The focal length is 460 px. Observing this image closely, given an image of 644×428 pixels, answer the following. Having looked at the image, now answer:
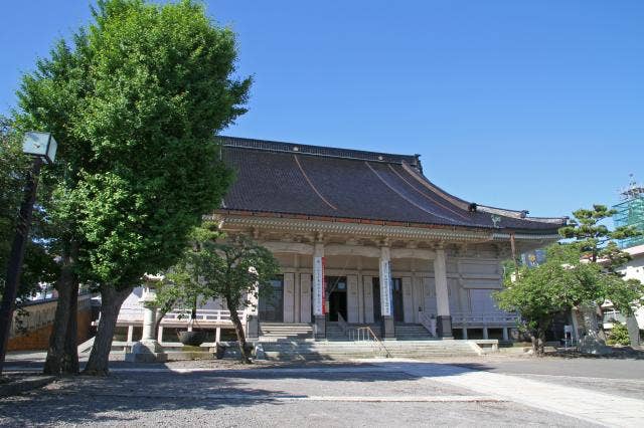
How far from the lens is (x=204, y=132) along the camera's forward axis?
10.8 metres

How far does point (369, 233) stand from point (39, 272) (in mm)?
13943

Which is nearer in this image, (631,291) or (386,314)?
(631,291)

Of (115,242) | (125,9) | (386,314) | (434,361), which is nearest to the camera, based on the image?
(115,242)

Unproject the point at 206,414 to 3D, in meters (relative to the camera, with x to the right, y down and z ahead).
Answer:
(-1.54, 2.68, 6.09)

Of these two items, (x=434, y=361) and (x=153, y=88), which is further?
(x=434, y=361)

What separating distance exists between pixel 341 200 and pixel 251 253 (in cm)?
969

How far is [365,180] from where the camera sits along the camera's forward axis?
96.4ft

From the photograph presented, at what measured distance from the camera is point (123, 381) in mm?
9328

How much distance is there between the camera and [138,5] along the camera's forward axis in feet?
36.0

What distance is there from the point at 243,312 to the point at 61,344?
36.5 ft

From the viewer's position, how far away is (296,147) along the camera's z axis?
30.4 m

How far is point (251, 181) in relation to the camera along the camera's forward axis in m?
25.0

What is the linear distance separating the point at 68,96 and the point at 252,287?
27.4 ft

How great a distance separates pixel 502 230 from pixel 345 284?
865 centimetres

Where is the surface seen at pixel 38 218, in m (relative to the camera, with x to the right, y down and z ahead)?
(-5.38, 0.09, 8.66)

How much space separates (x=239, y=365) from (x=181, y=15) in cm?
1037

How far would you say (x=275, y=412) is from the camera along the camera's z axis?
21.0 feet

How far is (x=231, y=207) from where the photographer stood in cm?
1991

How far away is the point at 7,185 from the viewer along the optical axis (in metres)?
7.41

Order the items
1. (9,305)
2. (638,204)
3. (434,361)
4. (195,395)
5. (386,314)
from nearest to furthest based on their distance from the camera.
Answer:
(9,305) → (195,395) → (434,361) → (386,314) → (638,204)

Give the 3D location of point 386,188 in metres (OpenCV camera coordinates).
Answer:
(4.05, -1.60, 28.47)
